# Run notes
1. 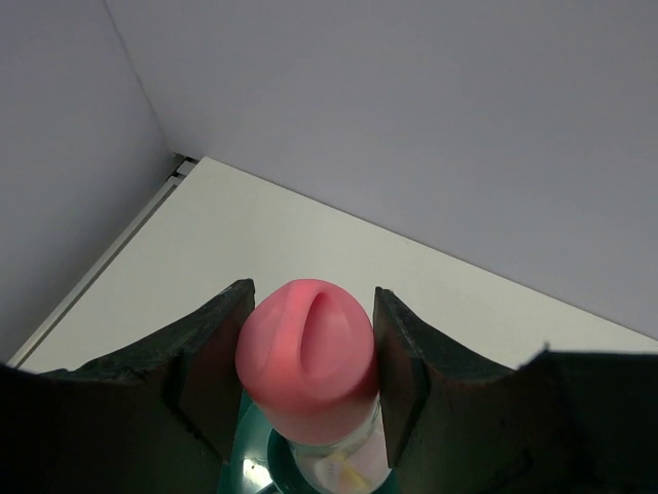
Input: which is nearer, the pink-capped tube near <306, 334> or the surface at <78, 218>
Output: the pink-capped tube near <306, 334>
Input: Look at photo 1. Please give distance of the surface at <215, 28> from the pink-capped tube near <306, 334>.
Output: 33.2 cm
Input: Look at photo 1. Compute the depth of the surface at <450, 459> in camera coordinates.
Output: 6.1 cm
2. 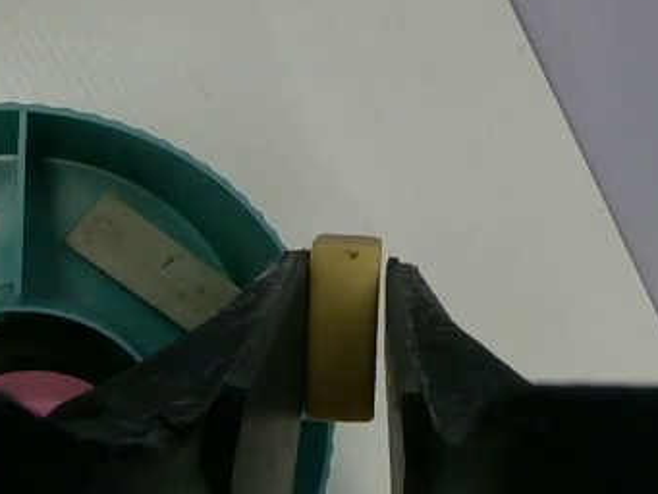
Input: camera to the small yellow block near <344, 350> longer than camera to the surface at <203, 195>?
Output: nope
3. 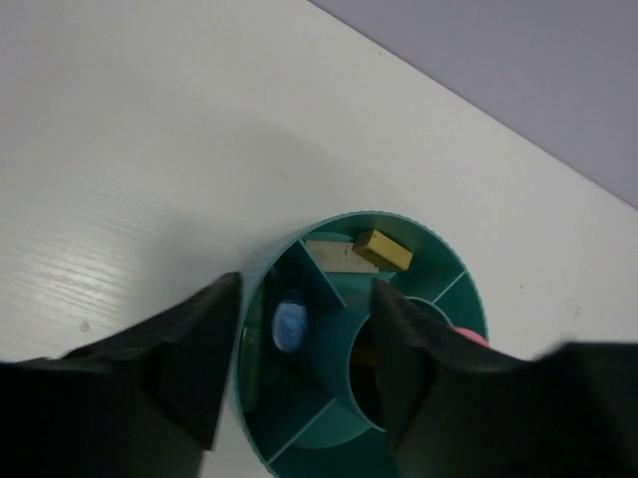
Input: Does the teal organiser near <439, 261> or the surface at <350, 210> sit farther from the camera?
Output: the surface at <350, 210>
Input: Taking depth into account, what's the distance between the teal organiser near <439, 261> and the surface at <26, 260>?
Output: 24.2 cm
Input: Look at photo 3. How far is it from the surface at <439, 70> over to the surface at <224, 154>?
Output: 20.5 cm
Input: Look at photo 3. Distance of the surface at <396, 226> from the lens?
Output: 22.7 cm
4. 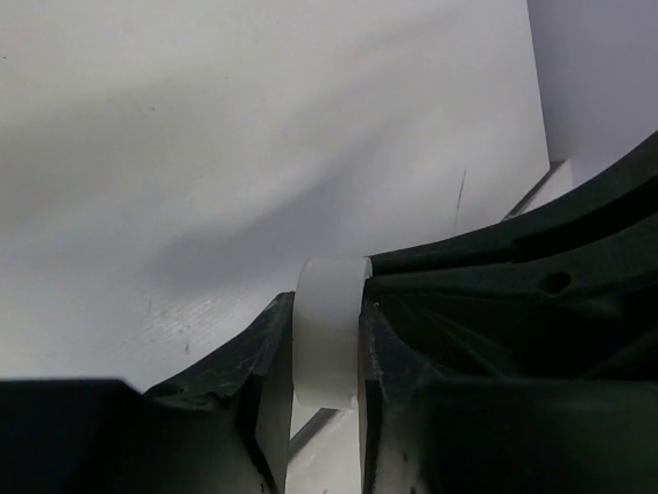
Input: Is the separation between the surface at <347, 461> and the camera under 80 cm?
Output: yep
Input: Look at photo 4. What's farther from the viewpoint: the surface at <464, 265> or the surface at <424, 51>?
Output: the surface at <424, 51>
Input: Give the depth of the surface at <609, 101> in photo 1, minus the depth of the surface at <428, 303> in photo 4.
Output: 10.8 cm
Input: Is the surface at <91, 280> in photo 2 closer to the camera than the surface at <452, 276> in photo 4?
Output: nope
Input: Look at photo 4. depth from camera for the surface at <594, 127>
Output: 60.4 cm
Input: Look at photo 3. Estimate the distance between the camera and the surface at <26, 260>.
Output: 22.3 cm
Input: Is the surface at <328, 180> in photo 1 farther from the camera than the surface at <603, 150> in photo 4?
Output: nope
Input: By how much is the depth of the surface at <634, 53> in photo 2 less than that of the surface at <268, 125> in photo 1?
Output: 13.1 cm
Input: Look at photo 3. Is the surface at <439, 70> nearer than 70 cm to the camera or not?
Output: yep
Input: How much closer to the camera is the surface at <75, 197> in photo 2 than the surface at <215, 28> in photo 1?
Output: 11.6 cm
